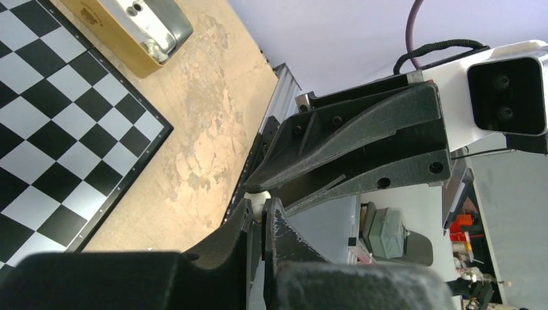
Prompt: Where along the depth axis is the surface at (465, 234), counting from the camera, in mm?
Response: 2495

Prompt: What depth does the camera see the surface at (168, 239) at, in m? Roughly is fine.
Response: 0.39

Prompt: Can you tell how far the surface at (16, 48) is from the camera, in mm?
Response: 277

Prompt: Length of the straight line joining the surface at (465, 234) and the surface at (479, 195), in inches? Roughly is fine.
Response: 15

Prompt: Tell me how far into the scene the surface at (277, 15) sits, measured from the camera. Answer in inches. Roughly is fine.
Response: 26

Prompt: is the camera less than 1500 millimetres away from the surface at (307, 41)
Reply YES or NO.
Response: YES.

